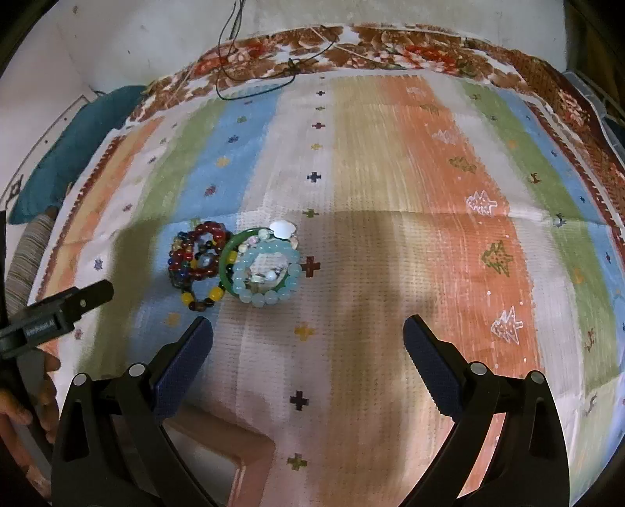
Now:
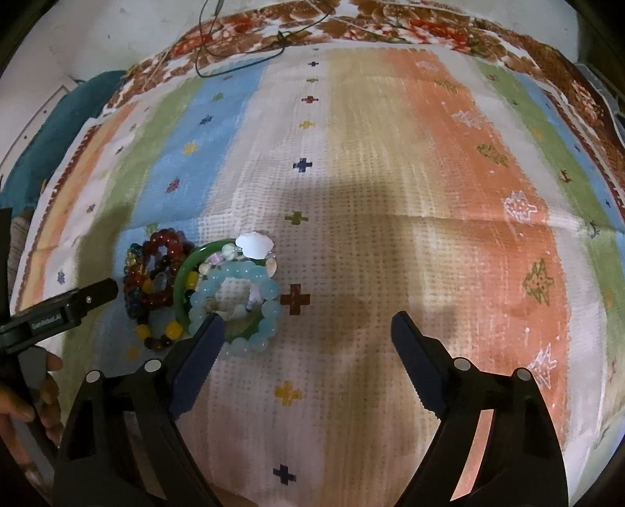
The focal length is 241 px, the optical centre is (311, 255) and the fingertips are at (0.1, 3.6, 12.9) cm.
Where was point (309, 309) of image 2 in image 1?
[319, 272]
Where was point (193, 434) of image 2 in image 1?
[225, 375]
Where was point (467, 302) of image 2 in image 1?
[434, 269]
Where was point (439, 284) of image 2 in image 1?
[411, 255]
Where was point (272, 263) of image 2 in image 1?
[294, 241]
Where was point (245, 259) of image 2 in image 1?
[275, 239]
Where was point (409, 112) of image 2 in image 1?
[397, 134]
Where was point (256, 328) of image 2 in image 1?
[283, 284]
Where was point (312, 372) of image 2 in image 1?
[322, 315]
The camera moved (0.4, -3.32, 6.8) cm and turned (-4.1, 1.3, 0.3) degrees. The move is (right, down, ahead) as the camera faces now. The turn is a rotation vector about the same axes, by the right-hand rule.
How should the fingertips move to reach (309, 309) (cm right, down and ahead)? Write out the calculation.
Same point in image 1: (319, 272)
Lens distortion: small
Without the rotation = (319, 272) rotated by (4.1, -1.3, -0.3) degrees = (314, 255)
Parallax in y = 255 - 309 = -54 px
Pixels from centre = 255 - 255 = 0 px
Depth = (focal length * move down - pixels from centre * move ahead) / parallax = (241 * (-3.32) - 0 * 6.8) / (-54) = (-800.12 - 0) / (-54) = -800.12 / (-54) = 14.8 cm
Right of the camera = (x - centre x) * depth / focal length = (309 - 311) * 14.8 / 241 = -0.1 cm
Down from the camera = (y - centre y) * depth / focal length = (309 - 255) * 14.8 / 241 = 3.3 cm
From the fingertips = (right, down, depth) - fingertips = (-0.1, 3.3, 14.8) - (0.1, 3.6, 12.9) = (-0.2, -0.3, 1.9) cm
Is that point where the fingertips would close? no
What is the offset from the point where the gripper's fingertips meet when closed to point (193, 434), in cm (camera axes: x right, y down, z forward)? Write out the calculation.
Same point in image 1: (225, 375)
Lens distortion: too large to triangulate
Depth ≈ 11.6 cm
Right of the camera ≈ -8.2 cm
Down from the camera ≈ 12.4 cm
From the fingertips = (right, down, depth) - fingertips = (-8.2, 12.4, 11.6) - (0.1, 3.6, 12.9) = (-8.3, 8.8, -1.3) cm
Is that point where the fingertips would close? no
